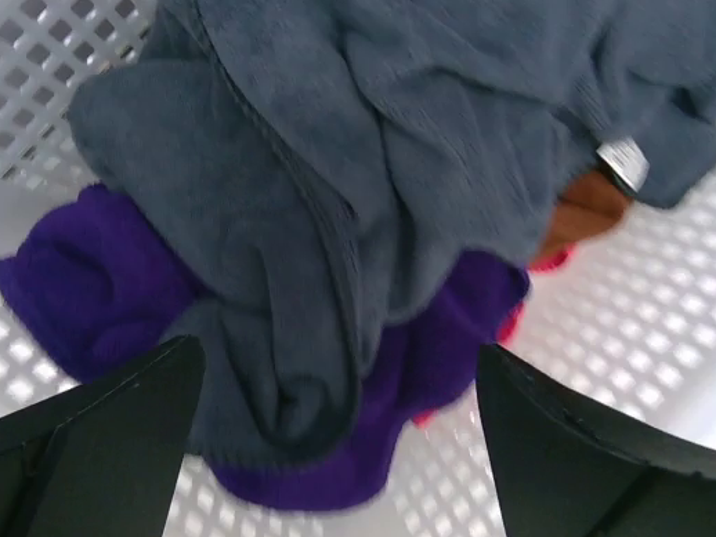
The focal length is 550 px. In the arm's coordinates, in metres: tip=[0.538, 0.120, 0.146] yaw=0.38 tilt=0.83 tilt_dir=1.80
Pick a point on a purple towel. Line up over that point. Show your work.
Purple towel: at (96, 285)
Where the gripper would land: (326, 336)
Gap right in the image ≈ -0.080 m
Gap up in the image ≈ 0.015 m
Image right, in the arm's axes = (cos(yaw), sin(yaw)) = (cos(0.38), sin(0.38)) = (0.929, 0.371)
Image up, in the arm's axes = (-sin(yaw), cos(yaw)) = (-0.371, 0.929)
Move = gap right × image right + gap up × image up = -0.080 × (0.929, 0.371) + 0.015 × (-0.371, 0.929) = (-0.080, -0.016) m
New position = tip + move = (0.538, 0.120) + (-0.080, -0.016) = (0.458, 0.104) m
Length of the move = √((-0.080)² + (-0.016)²) = 0.082 m
Already lined up (within 0.02 m)? 0.082 ≥ 0.02, so no
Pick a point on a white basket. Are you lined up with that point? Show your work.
White basket: at (669, 322)
Where the gripper would land: (326, 336)
Gap right in the image ≈ 0.139 m
Gap up in the image ≈ 0.002 m
Image right, in the arm's axes = (cos(yaw), sin(yaw)) = (cos(0.38), sin(0.38)) = (0.929, 0.371)
Image up, in the arm's axes = (-sin(yaw), cos(yaw)) = (-0.371, 0.929)
Move = gap right × image right + gap up × image up = 0.139 × (0.929, 0.371) + 0.002 × (-0.371, 0.929) = (0.128, 0.053) m
New position = tip + move = (0.538, 0.120) + (0.128, 0.053) = (0.666, 0.173) m
Length of the move = √(0.128² + 0.053²) = 0.139 m
Lined up (within 0.02 m)? 0.139 ≥ 0.02, so no
